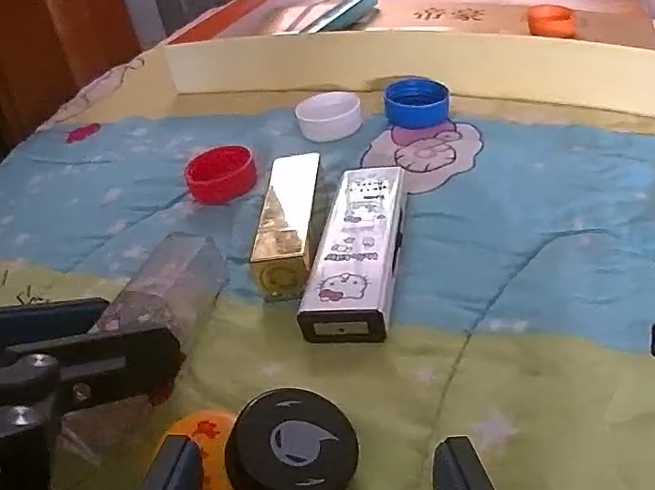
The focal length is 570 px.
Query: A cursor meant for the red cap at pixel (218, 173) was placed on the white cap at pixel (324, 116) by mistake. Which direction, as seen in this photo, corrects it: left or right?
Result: left
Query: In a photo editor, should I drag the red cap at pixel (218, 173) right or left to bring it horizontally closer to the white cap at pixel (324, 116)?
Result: right
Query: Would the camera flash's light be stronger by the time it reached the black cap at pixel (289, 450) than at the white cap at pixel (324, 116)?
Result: yes
